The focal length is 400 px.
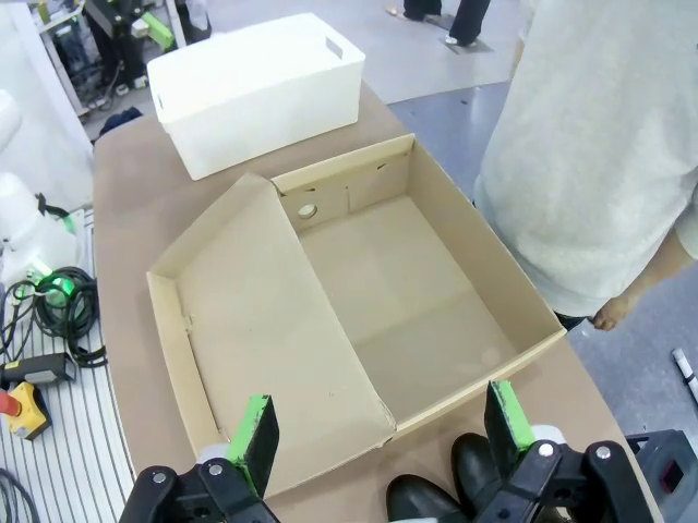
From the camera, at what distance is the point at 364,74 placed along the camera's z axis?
8.108 feet

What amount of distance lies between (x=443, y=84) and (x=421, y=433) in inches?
99.87

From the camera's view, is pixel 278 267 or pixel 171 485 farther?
pixel 278 267

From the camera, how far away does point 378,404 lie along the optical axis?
342 millimetres

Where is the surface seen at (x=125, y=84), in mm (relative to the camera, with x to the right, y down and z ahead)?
(-1683, -1417, 2421)

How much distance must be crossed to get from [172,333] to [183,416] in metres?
0.116

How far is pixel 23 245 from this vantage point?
57.1 cm

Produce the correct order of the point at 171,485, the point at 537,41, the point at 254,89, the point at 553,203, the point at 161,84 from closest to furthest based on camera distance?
1. the point at 171,485
2. the point at 537,41
3. the point at 553,203
4. the point at 254,89
5. the point at 161,84

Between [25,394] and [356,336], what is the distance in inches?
23.71

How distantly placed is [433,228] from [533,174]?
17.2 centimetres

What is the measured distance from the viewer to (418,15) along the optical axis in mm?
2912

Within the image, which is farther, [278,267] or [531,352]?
[278,267]

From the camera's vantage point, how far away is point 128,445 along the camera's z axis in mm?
425

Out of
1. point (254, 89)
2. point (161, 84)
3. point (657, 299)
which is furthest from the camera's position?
point (657, 299)

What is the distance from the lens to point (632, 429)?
119.3cm

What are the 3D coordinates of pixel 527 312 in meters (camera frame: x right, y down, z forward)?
(0.211, 0.048, 0.433)

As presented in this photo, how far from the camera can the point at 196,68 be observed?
0.670 metres

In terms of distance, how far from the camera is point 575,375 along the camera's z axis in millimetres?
464

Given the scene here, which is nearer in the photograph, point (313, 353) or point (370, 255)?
point (313, 353)

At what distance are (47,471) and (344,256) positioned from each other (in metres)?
0.658

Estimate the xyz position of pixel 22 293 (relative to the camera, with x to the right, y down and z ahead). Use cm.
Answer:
(-64.9, 4.4, 59.4)

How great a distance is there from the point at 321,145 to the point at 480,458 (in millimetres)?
562

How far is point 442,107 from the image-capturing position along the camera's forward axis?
2297 mm
